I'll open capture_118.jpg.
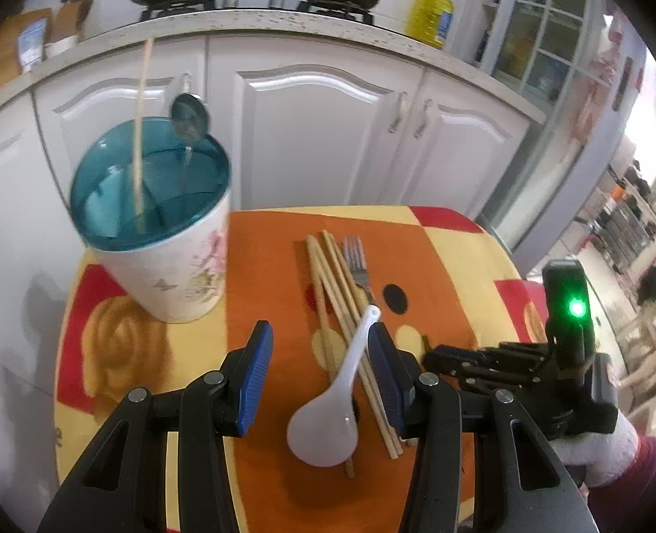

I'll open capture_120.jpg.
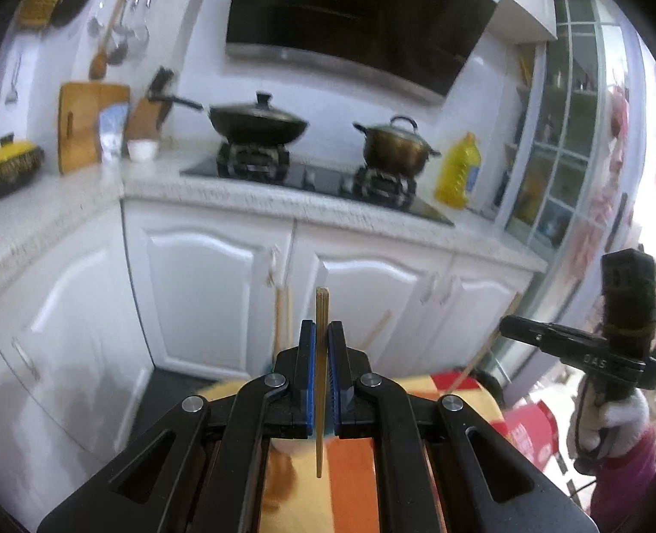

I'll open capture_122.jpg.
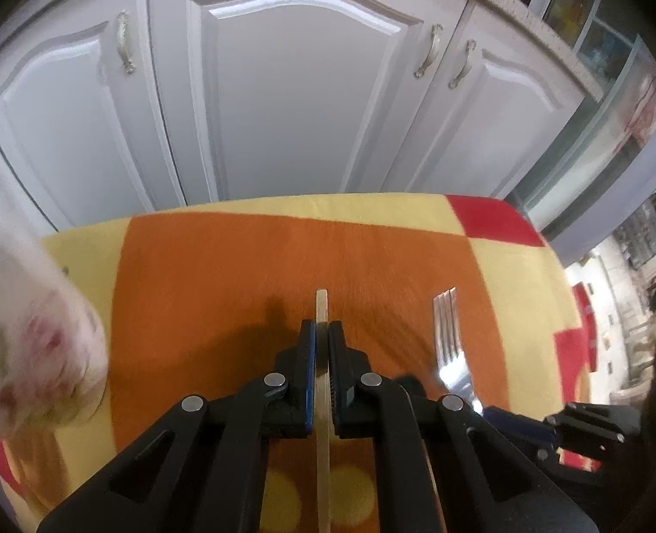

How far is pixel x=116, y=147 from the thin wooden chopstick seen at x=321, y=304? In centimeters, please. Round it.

50 cm

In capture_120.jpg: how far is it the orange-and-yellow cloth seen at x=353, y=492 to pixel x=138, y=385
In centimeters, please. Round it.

78 cm

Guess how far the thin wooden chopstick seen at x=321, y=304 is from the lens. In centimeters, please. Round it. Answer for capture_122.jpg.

13 cm

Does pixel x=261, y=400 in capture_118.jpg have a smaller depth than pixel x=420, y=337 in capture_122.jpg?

Nope

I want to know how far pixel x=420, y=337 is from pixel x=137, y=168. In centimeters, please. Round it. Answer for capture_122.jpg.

55 cm

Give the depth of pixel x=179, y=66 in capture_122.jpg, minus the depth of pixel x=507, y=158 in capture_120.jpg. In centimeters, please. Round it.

-82 cm

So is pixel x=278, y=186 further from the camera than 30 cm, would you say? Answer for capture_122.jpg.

Yep

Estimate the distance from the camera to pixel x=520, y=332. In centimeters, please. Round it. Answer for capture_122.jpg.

17 cm

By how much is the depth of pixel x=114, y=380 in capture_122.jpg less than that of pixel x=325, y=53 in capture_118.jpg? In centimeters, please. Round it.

28 cm

